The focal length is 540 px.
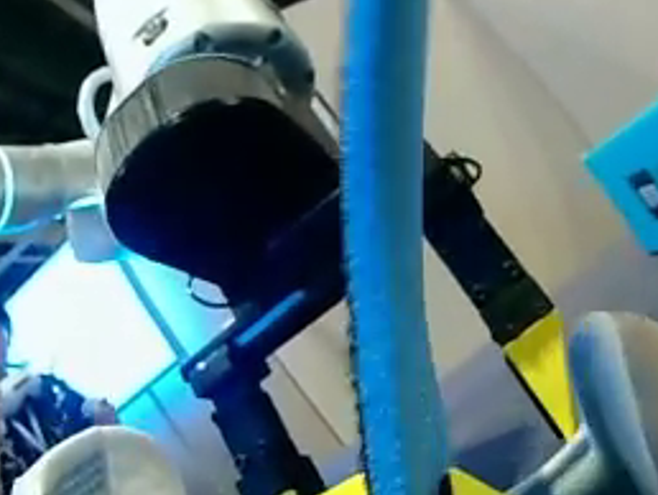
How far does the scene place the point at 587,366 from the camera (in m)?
0.10

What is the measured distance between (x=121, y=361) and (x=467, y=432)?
1.72 meters

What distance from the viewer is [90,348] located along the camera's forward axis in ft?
6.32

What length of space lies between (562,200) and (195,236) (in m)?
1.68

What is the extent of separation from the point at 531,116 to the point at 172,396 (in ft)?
5.39

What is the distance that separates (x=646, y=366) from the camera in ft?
0.28

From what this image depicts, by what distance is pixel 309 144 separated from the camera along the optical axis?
17.4 cm

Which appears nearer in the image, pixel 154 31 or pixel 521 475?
pixel 154 31

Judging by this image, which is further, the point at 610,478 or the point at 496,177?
the point at 496,177

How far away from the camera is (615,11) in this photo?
1577 mm

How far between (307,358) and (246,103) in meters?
1.82

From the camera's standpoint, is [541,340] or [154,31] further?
[154,31]

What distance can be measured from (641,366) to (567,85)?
6.245 feet

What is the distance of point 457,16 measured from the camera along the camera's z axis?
1.80 metres

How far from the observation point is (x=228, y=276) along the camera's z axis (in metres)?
0.20

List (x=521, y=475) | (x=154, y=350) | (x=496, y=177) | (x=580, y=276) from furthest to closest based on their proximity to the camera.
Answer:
(x=154, y=350) → (x=496, y=177) → (x=580, y=276) → (x=521, y=475)

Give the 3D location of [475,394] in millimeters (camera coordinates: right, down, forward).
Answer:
(170, 173, 599)

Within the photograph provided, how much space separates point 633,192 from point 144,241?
0.51 metres

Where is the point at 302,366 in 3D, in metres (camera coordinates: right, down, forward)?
(-0.103, 0.430, 1.932)

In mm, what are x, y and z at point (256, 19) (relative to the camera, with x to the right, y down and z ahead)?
(-35, -101, 223)

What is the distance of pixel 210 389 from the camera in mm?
200

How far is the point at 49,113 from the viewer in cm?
502.0

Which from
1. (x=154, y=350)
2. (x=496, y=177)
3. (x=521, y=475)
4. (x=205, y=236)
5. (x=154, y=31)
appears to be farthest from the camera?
(x=154, y=350)
